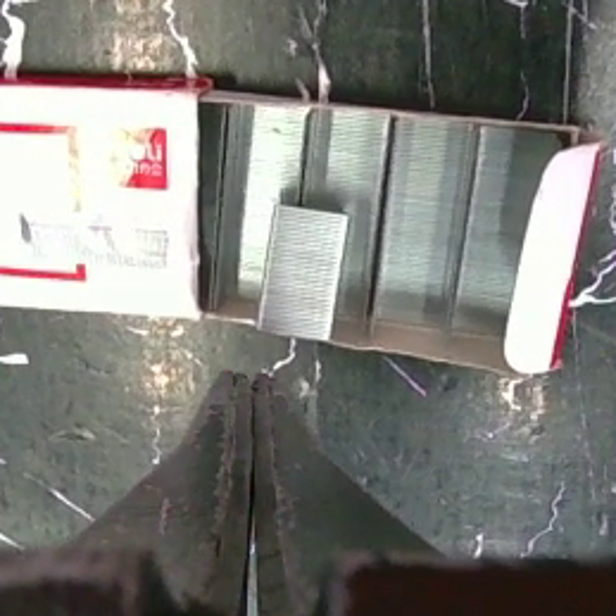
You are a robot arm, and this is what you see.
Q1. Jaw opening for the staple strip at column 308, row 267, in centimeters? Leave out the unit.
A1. 1.3

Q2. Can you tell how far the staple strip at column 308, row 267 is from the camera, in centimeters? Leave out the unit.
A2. 15.3

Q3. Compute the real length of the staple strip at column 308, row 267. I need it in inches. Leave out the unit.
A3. 0.8

